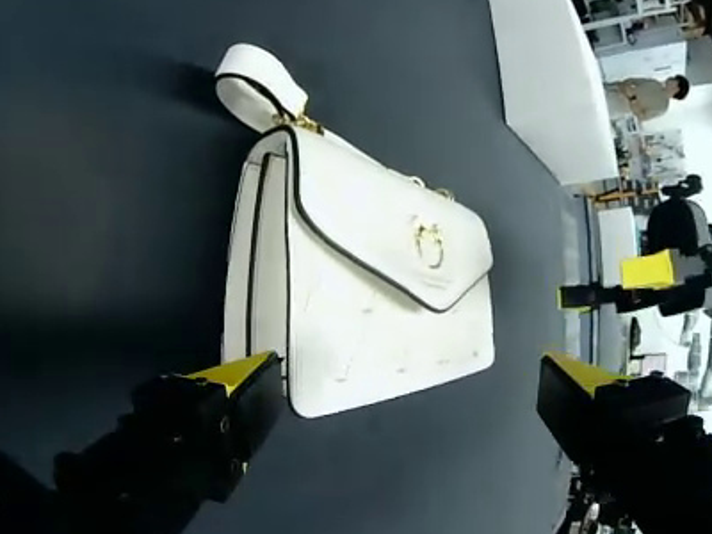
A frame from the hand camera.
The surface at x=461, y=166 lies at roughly 15.7 inches from the camera.
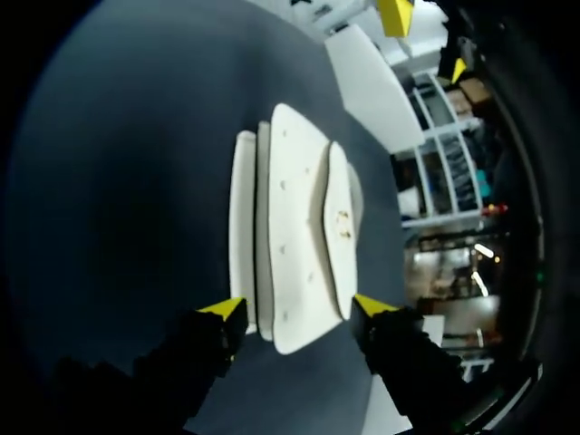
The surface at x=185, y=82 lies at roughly 5.4 inches from the camera.
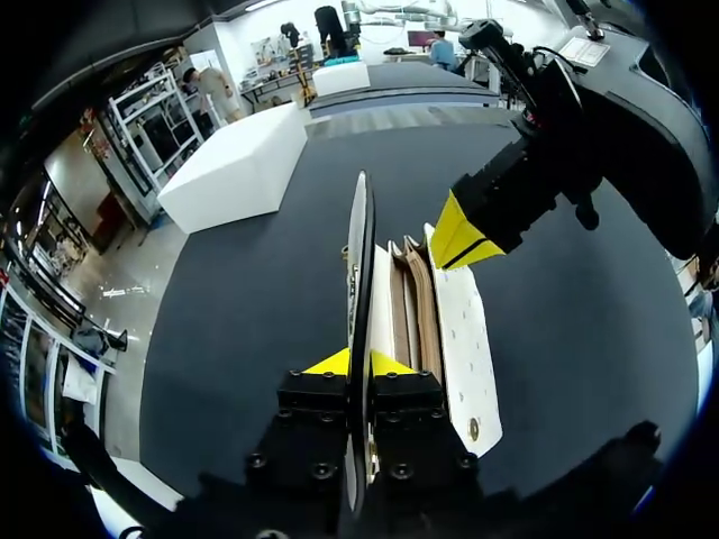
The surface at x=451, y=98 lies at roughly 35.7 inches from the camera.
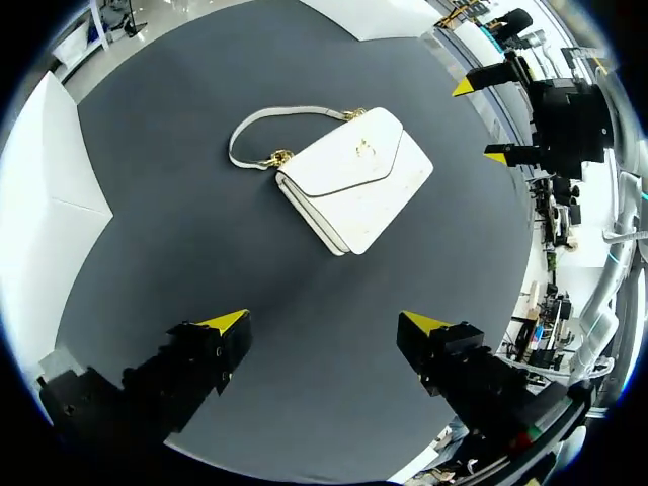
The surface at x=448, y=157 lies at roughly 15.8 inches from the camera.
